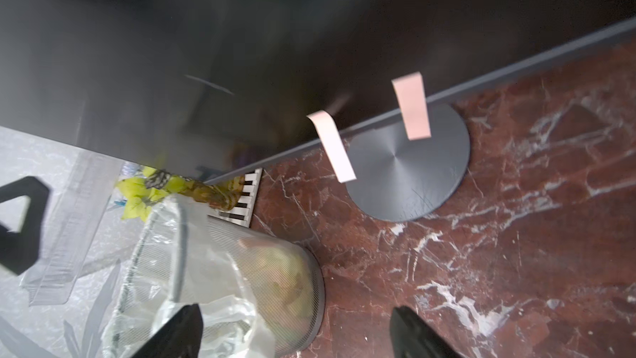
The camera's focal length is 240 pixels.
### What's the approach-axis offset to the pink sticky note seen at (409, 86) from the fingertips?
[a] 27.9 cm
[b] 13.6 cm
[b]

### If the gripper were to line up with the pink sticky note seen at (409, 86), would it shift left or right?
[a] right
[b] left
[a]

